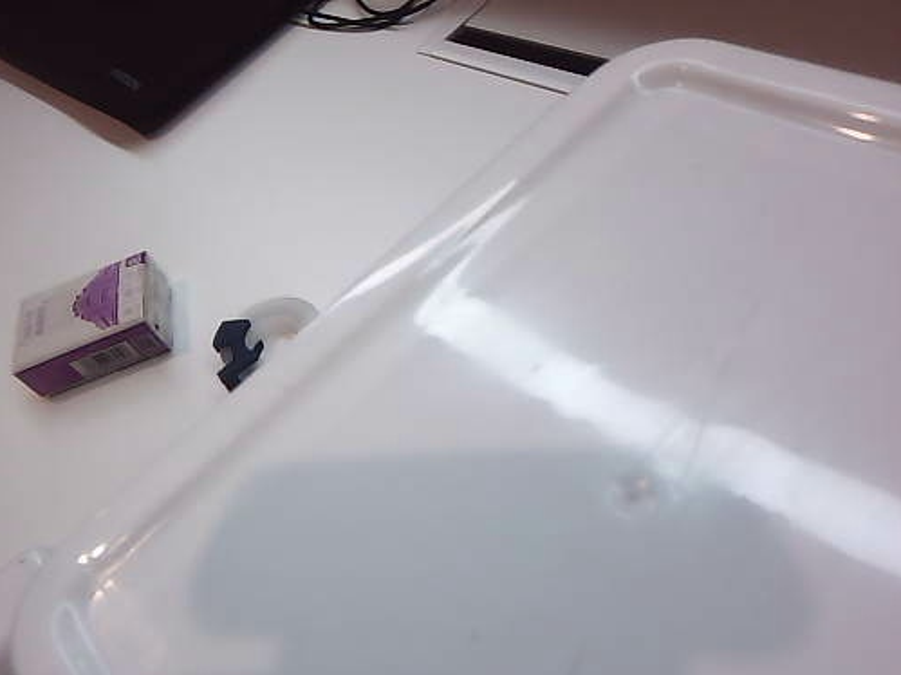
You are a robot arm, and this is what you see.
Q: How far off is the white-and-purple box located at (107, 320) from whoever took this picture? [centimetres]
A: 39.3 cm.
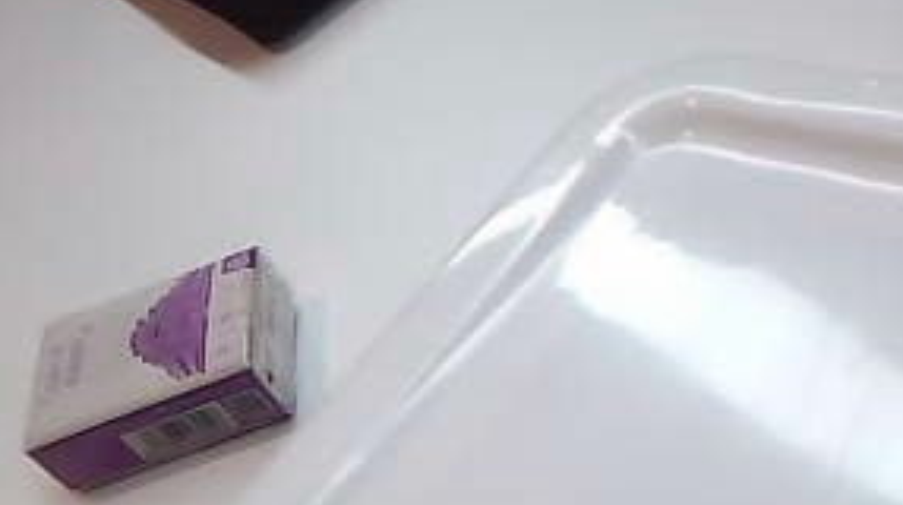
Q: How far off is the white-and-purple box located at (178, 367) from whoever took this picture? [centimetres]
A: 40.2 cm.
